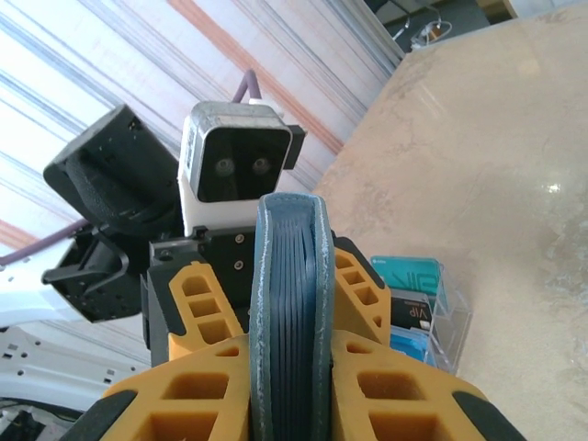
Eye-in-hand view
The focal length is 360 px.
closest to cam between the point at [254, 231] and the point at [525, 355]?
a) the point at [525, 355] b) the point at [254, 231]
b
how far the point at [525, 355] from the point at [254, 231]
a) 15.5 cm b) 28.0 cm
b
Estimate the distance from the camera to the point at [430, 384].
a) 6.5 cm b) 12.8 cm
a
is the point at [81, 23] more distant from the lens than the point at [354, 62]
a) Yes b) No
b
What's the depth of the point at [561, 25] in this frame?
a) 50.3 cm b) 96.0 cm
a
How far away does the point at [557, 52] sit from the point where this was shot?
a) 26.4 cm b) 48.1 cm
b
